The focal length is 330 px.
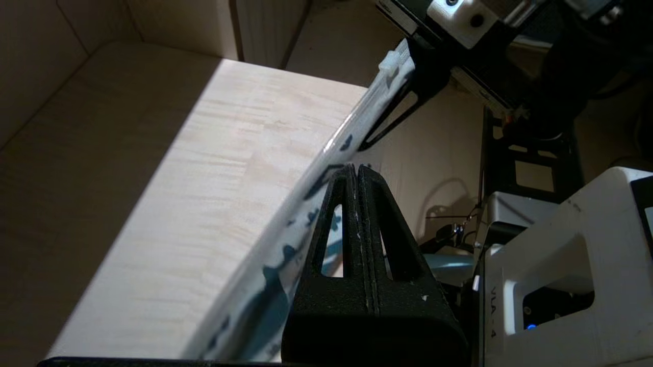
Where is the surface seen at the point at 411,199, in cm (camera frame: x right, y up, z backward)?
(29.8, -3.6, -118.1)

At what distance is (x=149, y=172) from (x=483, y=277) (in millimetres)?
426

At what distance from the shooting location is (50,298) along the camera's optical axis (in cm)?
24.7

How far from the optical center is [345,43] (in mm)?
1607

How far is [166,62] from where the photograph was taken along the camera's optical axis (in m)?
0.39

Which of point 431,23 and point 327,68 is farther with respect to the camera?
point 327,68

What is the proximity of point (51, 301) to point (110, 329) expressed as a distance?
0.171 ft

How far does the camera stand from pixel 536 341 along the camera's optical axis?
0.998 feet

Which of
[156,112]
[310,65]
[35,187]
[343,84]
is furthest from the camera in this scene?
[310,65]

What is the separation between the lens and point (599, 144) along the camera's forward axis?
1372mm

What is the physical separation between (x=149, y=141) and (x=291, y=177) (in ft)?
0.48

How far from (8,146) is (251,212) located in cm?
24.4

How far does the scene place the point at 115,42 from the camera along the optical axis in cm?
39.6

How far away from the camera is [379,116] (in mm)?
191

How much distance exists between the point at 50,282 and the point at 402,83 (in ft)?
0.97

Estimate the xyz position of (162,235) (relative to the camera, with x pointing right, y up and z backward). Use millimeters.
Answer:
(-141, -39, -280)

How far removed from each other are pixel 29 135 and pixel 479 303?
0.55m

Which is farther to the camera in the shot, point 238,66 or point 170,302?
point 238,66

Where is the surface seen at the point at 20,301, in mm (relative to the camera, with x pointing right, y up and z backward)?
(-229, -83, -244)

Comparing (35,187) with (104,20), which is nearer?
(35,187)

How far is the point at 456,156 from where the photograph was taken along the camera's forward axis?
51.25 inches

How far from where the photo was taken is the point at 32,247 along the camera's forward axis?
0.27 m

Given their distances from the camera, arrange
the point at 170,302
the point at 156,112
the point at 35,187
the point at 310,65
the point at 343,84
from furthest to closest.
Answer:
the point at 310,65, the point at 343,84, the point at 156,112, the point at 35,187, the point at 170,302
